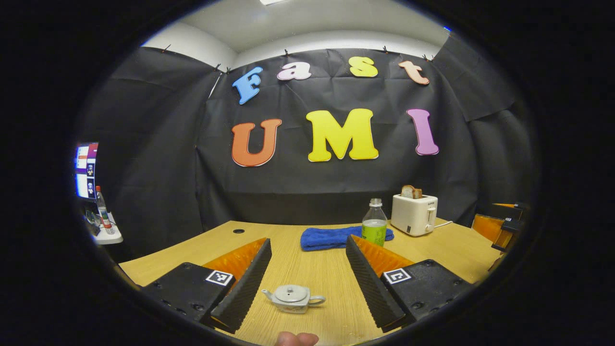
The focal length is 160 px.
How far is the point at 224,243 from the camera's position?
45.6 cm

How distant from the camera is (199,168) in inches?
30.89

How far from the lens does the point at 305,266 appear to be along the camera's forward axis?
0.346 m

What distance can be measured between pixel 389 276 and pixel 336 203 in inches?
24.84

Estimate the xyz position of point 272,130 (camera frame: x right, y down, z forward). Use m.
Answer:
(-0.184, -0.277, 0.779)

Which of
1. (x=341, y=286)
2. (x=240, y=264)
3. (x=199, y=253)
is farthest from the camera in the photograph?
(x=199, y=253)

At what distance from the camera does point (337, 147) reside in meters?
0.695

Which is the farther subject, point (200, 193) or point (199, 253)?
point (200, 193)

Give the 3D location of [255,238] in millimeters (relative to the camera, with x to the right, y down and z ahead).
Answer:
(-202, 279, 537)

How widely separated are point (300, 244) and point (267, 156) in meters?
0.508

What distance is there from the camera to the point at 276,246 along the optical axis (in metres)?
0.479

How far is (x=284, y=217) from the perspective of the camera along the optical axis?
2.386ft

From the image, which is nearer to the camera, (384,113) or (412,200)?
(412,200)

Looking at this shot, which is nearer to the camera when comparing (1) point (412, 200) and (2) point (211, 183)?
(1) point (412, 200)

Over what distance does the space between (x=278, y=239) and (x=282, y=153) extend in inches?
18.06

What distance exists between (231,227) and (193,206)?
0.329m

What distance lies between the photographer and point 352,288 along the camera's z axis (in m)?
0.231

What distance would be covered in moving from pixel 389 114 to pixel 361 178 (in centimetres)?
41.4

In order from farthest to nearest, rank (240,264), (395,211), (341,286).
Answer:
(395,211)
(341,286)
(240,264)

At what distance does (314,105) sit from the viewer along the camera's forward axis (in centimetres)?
73.9

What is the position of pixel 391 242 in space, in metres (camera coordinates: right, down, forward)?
(0.290, 0.255, 0.418)

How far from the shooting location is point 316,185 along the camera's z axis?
2.287 feet

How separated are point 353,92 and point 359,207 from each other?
0.689 m
